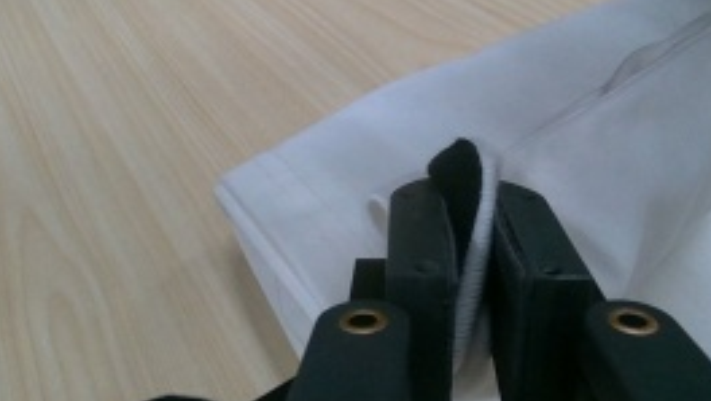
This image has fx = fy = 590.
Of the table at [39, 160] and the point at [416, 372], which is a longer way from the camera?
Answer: That's the table at [39, 160].
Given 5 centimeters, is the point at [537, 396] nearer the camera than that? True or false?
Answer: False.
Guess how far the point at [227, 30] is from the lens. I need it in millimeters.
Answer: Looks like 316 millimeters.
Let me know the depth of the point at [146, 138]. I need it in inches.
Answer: Roughly 10.6 inches from the viewpoint.
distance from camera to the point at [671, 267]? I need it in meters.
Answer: I'd estimate 0.172 meters.
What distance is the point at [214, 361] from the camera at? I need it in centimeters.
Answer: The camera is 19.3 centimeters from the point at [214, 361].
